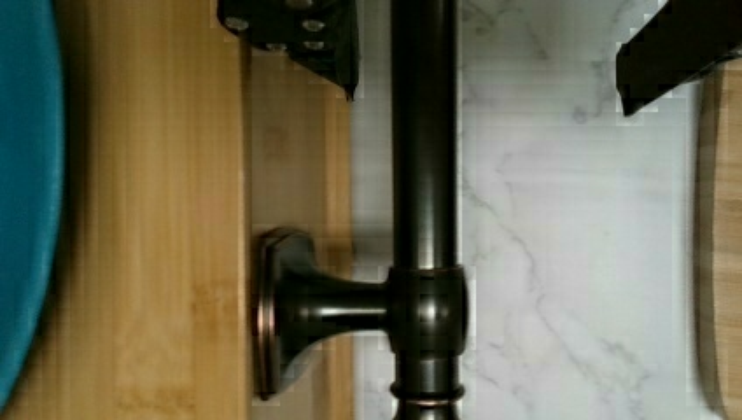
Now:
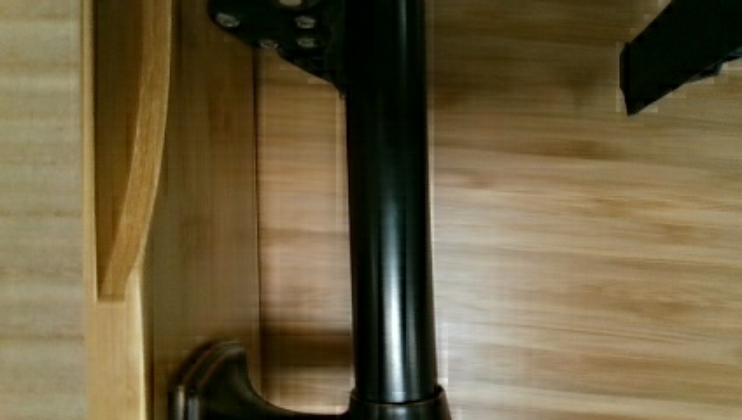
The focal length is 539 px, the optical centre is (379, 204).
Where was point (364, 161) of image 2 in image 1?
moved
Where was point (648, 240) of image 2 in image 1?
out of view
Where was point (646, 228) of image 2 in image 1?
out of view
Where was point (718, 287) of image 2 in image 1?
out of view
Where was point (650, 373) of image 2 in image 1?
out of view
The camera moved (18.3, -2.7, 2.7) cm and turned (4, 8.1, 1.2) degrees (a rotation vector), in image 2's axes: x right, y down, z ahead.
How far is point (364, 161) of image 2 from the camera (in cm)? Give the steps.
Same point in image 1: it moved, so can't triangulate
Depth by eye ≈ 13.8 cm
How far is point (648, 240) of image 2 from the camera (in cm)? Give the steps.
Same point in image 1: out of view, so can't triangulate
Depth by eye ≈ 21.1 cm
